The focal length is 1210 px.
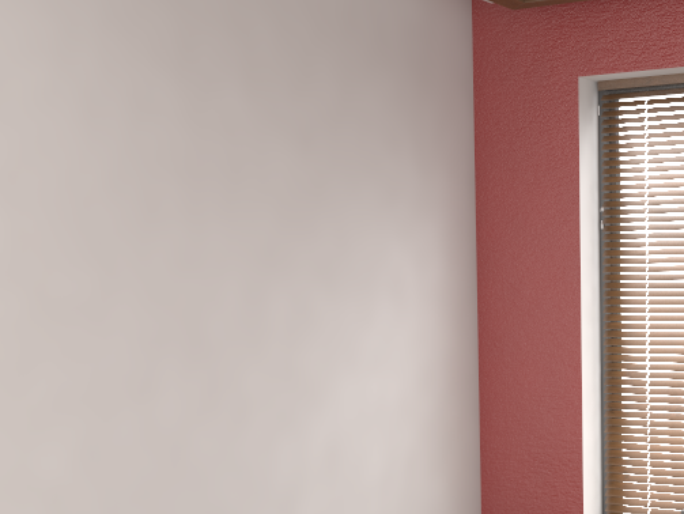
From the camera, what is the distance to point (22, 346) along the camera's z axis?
129 inches

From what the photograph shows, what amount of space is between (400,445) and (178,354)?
4.35 ft

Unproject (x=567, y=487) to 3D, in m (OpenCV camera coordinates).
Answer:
(0.96, 0.99, 5.06)

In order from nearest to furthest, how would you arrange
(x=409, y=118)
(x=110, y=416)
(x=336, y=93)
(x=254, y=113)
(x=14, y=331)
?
1. (x=14, y=331)
2. (x=110, y=416)
3. (x=254, y=113)
4. (x=336, y=93)
5. (x=409, y=118)

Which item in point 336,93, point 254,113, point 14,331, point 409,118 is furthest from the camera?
point 409,118

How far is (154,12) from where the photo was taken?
12.2 feet

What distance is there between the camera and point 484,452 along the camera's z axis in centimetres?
529

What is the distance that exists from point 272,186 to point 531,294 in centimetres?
150

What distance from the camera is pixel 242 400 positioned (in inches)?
157

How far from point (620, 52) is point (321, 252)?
5.14ft

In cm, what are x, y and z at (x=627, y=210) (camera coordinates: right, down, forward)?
(122, -20, 510)

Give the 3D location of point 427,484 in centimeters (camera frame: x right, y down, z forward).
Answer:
(35, 94, 493)

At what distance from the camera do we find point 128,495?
11.7ft

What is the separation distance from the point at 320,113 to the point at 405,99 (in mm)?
590

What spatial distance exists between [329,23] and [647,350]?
6.38 ft

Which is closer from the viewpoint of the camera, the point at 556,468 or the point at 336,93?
the point at 336,93

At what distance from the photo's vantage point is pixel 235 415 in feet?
13.0

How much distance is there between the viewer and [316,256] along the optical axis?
171 inches

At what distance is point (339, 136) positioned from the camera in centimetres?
447

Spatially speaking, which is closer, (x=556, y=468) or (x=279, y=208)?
(x=279, y=208)

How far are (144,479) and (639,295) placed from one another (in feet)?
7.85

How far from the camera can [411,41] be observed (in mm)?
4898

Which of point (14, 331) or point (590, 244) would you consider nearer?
point (14, 331)
